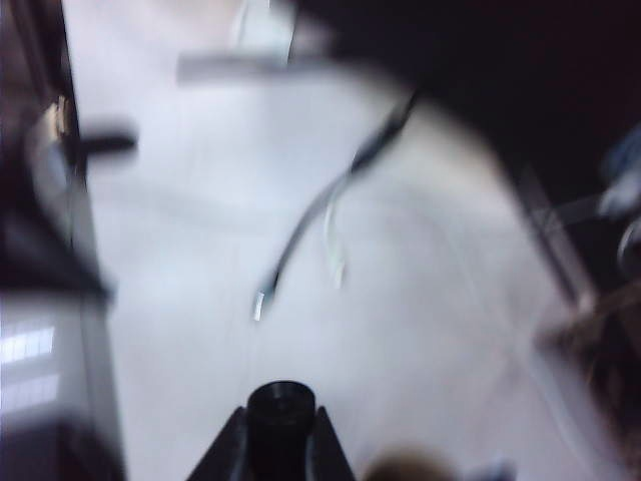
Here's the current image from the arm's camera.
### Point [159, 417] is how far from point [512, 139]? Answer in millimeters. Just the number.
398

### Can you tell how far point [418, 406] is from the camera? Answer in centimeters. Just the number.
37.4

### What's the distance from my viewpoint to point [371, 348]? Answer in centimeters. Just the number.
38.8

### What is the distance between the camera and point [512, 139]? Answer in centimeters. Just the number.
45.1

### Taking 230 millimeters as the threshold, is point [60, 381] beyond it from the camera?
yes

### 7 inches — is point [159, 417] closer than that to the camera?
no

